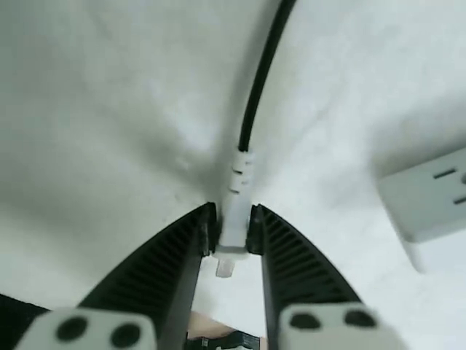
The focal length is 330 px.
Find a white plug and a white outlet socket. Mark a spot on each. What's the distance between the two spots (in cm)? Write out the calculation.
White plug: pixel (230, 249), depth ≈ 12.2 cm
White outlet socket: pixel (423, 196), depth ≈ 10.0 cm
Offset across the image ≈ 6.2 cm
Depth offset = 12.2 − 10.0 = 2.2 cm
Straight-line distance = √(offset across the image² + depth offset²) = √(6.2² + 2.2²) = 6.6 cm
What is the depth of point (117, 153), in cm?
11.9
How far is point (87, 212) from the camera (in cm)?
14.0
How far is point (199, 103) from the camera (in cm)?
10.5
